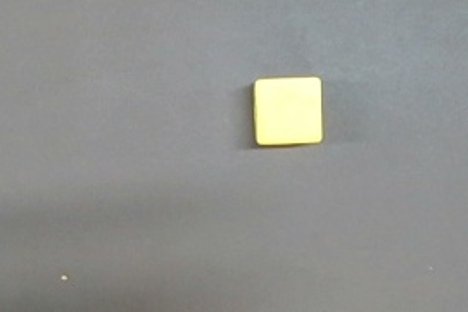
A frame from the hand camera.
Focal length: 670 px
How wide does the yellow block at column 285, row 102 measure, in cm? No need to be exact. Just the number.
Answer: 5
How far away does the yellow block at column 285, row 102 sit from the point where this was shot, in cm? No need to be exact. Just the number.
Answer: 50
